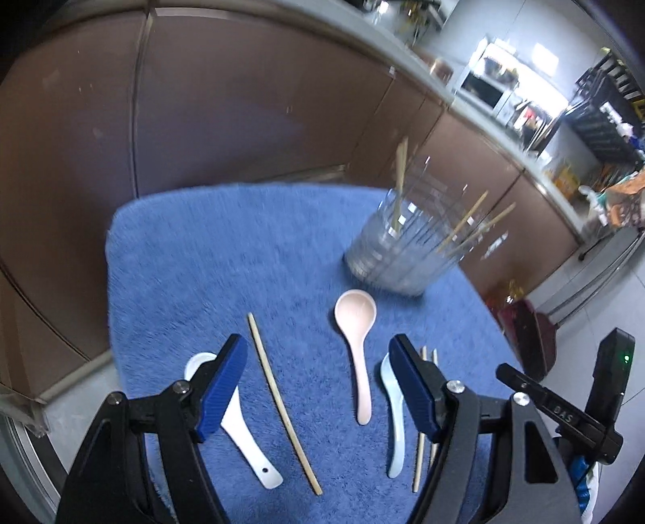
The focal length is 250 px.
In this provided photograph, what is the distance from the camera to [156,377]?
6.96 inches

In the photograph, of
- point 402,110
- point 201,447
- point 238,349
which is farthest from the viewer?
point 402,110

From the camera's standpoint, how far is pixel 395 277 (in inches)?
12.74

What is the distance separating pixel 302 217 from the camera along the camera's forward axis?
38.4cm

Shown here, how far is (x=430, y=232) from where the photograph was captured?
267 millimetres

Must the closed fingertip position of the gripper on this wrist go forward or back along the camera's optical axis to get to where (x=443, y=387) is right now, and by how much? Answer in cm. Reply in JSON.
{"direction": "back", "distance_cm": 5.8}

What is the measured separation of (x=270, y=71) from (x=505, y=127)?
1.532 m

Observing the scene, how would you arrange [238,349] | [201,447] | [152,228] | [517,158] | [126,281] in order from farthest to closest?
[517,158] > [152,228] > [126,281] > [201,447] > [238,349]

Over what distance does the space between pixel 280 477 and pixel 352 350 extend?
157 millimetres

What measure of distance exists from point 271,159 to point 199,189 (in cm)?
17.3

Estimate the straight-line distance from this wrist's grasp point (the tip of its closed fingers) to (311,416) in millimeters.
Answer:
135

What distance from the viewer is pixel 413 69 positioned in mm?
468

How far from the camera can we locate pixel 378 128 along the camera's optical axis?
2.084 ft

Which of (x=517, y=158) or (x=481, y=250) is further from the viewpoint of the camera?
(x=481, y=250)

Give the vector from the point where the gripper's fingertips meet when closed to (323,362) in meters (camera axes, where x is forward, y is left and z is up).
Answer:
(0.122, -0.004, -0.063)

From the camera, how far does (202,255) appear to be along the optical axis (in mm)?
275

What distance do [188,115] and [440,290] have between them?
1.609 feet

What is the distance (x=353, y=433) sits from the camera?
21.2 cm

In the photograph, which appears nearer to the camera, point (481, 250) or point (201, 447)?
point (201, 447)

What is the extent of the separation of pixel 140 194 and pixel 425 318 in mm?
471

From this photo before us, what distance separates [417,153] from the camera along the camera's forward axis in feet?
3.416

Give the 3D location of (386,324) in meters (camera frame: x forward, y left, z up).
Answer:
(0.315, -0.089, -0.071)

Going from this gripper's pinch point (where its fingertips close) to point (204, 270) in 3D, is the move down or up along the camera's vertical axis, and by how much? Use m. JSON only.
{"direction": "up", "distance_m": 0.035}

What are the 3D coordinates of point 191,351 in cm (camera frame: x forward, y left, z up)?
(20.7, 12.4, -7.8)

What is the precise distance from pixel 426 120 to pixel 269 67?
80.9 centimetres

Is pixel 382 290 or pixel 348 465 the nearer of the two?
pixel 348 465

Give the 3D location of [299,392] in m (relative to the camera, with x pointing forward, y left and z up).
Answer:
(0.224, 0.020, -0.120)
